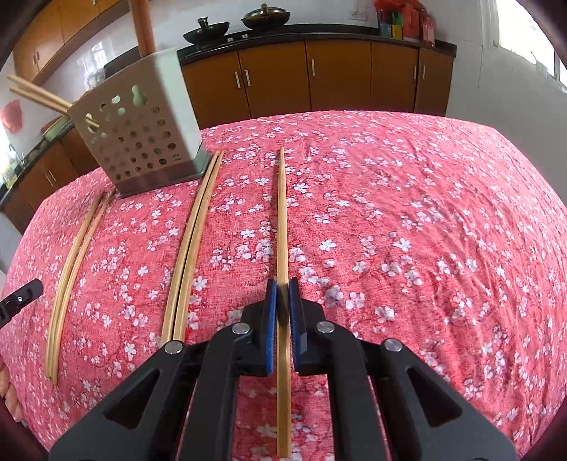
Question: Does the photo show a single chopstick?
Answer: yes

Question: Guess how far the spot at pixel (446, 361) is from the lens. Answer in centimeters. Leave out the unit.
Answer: 8.2

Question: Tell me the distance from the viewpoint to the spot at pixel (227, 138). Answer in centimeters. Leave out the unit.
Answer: 27.3

